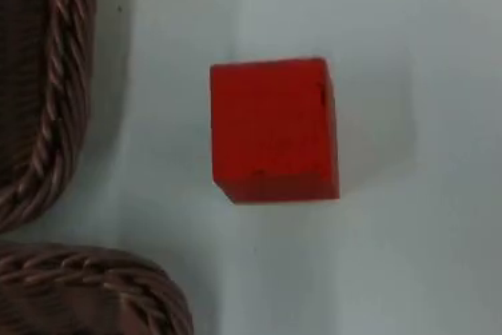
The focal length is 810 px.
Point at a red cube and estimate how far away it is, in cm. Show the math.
Location: (273, 107)
Opposite edges: (269, 62), (277, 202)
Size in pixels = √((277 − 269)² + (202 − 62)²) = 140 px
Actual size ≈ 6.1 cm
Depth = focal length × actual size ÷ size in pixels = 810 × 6.1 ÷ 140 = 35.3 cm
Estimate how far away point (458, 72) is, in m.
0.37
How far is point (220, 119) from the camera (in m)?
0.33
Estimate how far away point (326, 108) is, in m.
0.33
